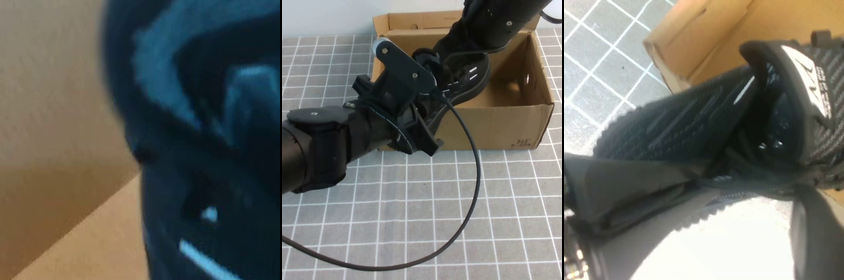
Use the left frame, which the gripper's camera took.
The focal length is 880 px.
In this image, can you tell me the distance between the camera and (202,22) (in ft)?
0.40

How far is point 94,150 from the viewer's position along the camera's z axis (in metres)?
0.39

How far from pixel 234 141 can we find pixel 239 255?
1.8 centimetres

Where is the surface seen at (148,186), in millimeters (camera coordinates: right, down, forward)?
(1, 7, 140)

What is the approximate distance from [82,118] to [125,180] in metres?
0.05

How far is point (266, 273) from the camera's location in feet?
0.43

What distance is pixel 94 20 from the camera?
35.5cm

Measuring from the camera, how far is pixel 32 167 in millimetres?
374

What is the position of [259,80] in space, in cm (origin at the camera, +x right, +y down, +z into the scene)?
(1.7, -0.9, 12.7)

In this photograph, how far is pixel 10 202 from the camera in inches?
14.83

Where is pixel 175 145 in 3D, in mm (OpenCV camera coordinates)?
(5, 1, 134)

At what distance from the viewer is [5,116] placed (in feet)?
1.16

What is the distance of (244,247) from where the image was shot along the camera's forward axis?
133mm

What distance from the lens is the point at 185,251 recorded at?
5.43 inches

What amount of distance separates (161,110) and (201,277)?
0.090 feet
